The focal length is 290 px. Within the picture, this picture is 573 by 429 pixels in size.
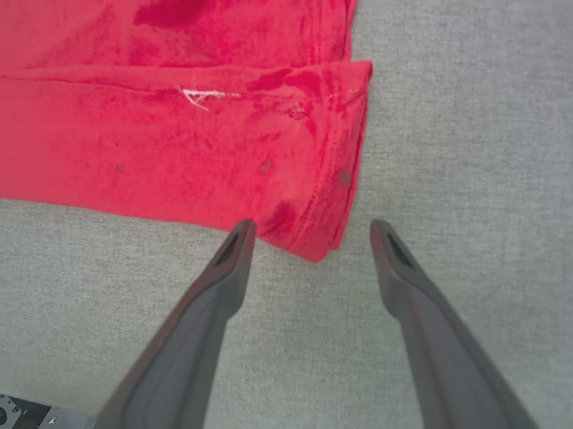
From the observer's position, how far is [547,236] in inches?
5.02

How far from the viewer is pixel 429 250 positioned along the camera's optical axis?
0.135m

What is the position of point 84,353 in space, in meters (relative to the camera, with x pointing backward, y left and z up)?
(-0.168, 0.113, -0.078)

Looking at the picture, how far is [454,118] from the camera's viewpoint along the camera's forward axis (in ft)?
0.435

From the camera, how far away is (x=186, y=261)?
0.153 meters

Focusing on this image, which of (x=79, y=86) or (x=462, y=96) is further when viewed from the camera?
(x=79, y=86)

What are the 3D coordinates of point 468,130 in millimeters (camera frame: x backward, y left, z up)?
(-132, -86, 40)

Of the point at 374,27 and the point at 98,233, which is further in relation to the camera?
the point at 98,233

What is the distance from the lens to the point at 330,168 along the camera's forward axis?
0.420ft

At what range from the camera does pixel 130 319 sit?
0.162 m

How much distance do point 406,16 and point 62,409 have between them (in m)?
0.287

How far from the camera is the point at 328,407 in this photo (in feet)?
0.483

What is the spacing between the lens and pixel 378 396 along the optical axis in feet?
0.469

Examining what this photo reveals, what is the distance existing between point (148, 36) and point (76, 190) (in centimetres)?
9.0

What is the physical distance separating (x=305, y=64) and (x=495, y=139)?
3.84 inches

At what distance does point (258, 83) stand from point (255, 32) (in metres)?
0.028

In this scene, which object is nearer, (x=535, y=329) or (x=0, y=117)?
(x=535, y=329)
